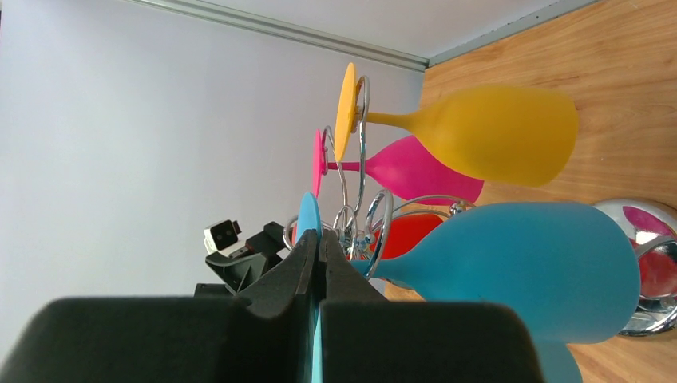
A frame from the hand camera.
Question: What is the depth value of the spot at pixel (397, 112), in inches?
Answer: 37 inches

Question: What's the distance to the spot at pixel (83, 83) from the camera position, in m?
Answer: 0.74 metres

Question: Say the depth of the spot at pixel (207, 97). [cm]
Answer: 81 centimetres

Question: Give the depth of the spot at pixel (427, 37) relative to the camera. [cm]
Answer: 75 centimetres

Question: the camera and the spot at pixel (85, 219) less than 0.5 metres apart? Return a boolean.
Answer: false

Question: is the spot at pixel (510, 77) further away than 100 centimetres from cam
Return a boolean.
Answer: false

